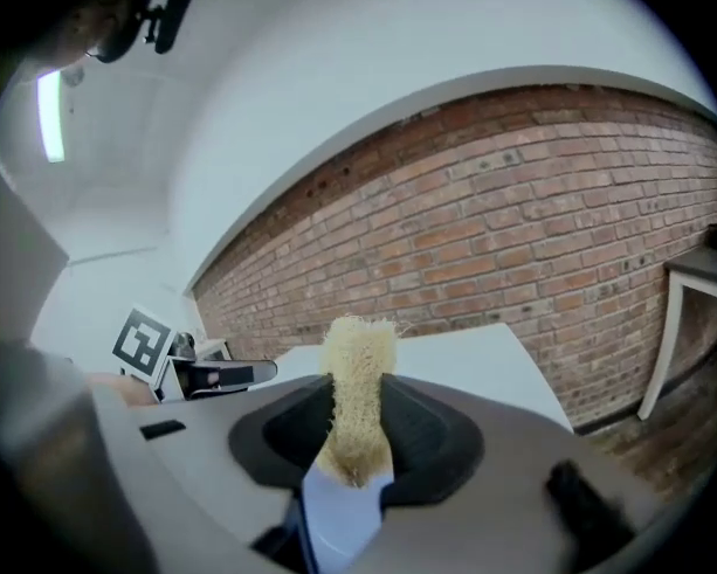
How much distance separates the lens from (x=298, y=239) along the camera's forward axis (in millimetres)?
807

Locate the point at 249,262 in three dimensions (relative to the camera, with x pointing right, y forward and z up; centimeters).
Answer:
(-71.3, 104.6, 16.4)

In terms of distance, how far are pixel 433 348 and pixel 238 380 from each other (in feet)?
1.443

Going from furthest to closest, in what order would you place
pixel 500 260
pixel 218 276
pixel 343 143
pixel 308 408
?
pixel 218 276, pixel 343 143, pixel 500 260, pixel 308 408

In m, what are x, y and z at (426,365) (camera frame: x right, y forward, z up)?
(0.159, 0.379, -0.183)

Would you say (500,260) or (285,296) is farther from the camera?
(285,296)

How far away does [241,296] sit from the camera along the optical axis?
1.182m

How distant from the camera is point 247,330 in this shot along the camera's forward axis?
48.88 inches

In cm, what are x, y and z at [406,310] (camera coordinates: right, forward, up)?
(17.7, 63.7, -8.6)

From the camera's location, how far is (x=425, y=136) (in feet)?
1.564

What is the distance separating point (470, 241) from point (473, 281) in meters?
0.127

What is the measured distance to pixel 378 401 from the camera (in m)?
0.099

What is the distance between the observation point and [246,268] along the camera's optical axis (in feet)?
3.535

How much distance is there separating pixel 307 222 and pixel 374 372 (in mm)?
790

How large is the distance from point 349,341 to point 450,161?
0.645 metres

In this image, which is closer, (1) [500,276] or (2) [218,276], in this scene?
(1) [500,276]

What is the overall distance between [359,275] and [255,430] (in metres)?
0.662

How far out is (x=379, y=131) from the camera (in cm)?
53.4

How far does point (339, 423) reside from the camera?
3.79 inches

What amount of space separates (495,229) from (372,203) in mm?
424

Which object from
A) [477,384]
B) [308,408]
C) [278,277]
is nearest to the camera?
[308,408]

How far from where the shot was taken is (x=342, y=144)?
528 mm

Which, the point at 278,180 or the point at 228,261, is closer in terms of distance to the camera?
the point at 278,180
